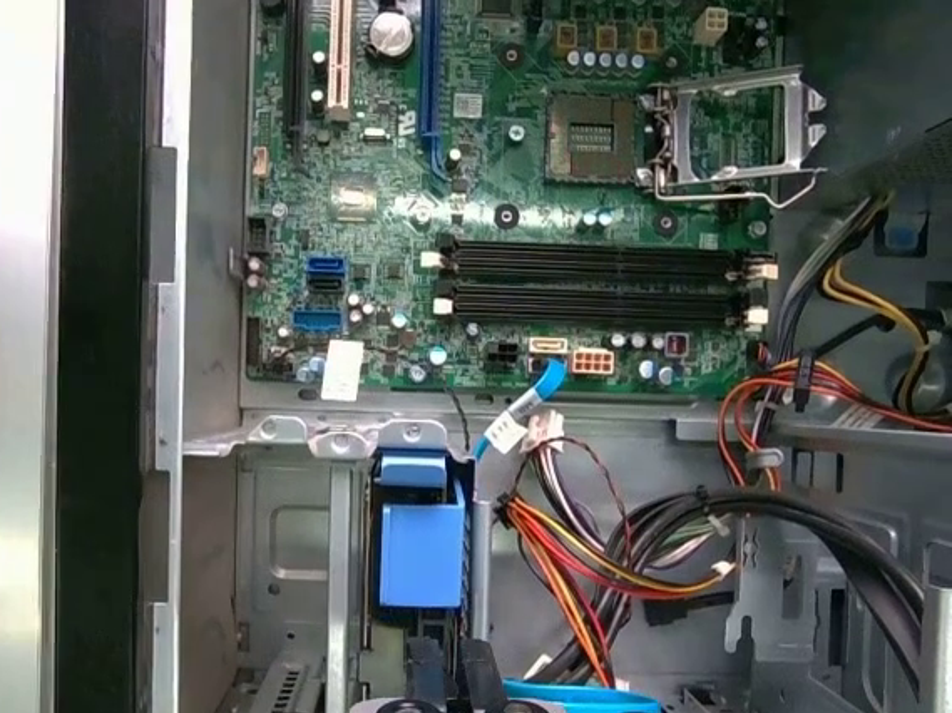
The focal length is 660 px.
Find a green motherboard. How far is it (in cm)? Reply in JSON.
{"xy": [452, 201], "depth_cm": 30.9}
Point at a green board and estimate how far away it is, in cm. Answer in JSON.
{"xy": [367, 201], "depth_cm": 30.8}
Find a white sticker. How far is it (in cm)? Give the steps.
Location: (340, 385)
Edges: (338, 401), (346, 341)
Span in the image = sqrt((346 - 338)^2 + (401 - 341)^2) = 61 px
True span ≈ 2.4 cm
Depth = focal length * true span / span in the image = 660 * 2.4 / 61 = 26.0 cm
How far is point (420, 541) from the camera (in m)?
0.170
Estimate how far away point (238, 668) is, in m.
0.317
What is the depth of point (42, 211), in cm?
31.9
